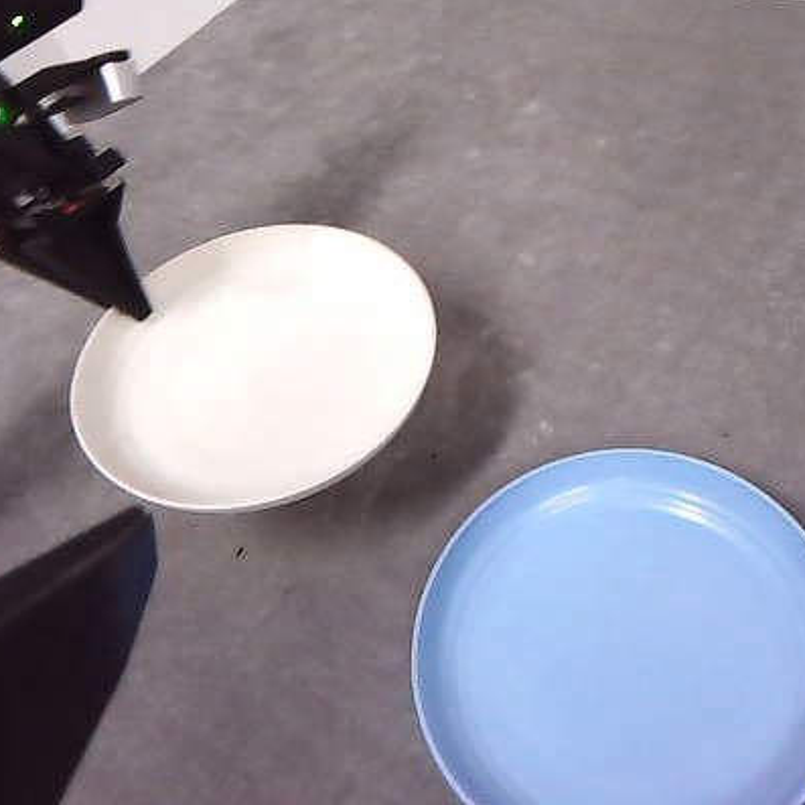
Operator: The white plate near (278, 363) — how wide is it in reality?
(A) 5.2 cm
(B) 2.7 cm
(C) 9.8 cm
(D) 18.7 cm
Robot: D
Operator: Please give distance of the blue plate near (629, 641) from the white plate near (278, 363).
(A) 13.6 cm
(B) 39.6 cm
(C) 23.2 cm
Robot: C
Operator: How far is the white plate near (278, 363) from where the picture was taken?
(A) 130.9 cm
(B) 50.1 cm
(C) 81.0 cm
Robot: B
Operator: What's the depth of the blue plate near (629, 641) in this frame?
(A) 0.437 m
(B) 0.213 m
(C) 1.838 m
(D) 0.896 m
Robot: A
